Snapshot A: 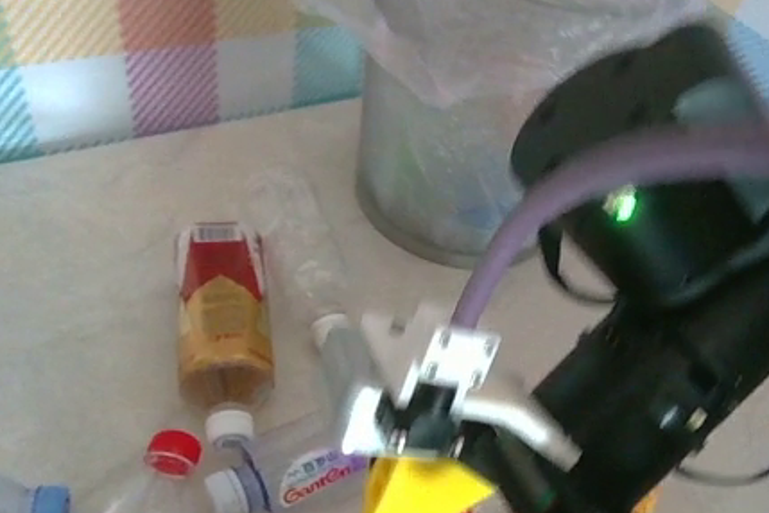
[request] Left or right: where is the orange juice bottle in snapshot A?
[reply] left
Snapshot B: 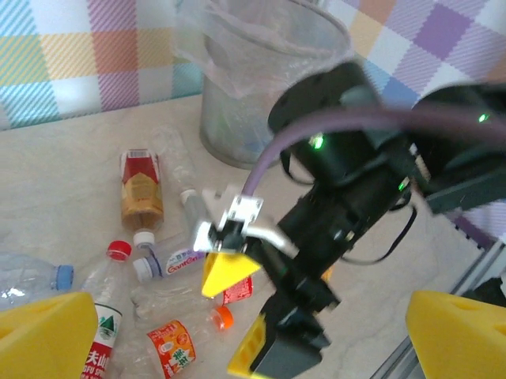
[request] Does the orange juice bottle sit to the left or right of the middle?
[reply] left
